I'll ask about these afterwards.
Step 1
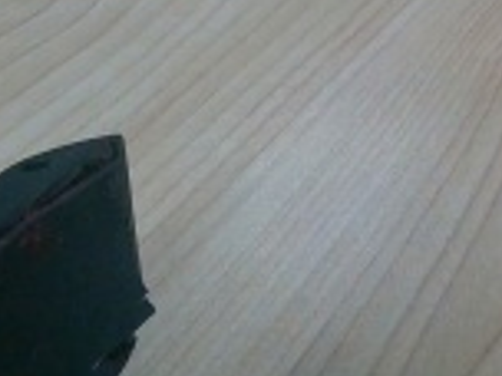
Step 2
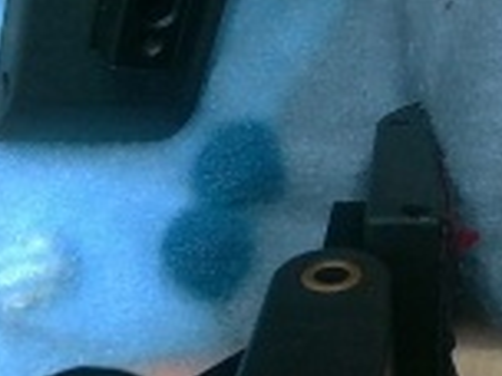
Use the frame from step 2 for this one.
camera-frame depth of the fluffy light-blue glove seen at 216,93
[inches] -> Approx. 4.0 inches.
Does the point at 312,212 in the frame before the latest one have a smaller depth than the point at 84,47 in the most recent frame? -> No.
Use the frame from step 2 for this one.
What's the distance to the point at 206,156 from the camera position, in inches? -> Approx. 4.0 inches.
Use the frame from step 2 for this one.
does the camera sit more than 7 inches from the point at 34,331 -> No.
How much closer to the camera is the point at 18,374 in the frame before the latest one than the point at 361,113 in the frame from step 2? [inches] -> 1.0 inches.
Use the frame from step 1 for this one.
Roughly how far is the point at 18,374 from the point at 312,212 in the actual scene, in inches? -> Approx. 3.0 inches.
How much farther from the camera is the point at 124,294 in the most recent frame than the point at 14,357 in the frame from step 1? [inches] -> 1.0 inches.
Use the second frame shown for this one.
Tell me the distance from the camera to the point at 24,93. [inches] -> Approx. 3.9 inches.
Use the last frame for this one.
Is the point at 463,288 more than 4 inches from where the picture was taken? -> No.
